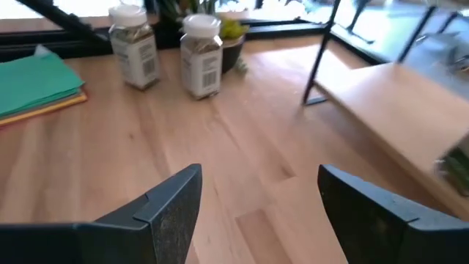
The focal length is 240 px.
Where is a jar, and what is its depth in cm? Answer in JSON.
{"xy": [201, 40], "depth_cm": 29.2}
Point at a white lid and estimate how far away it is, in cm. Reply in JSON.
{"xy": [201, 24], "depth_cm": 28.4}
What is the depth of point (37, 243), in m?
0.04
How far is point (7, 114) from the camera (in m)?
0.28
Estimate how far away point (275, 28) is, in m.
0.55
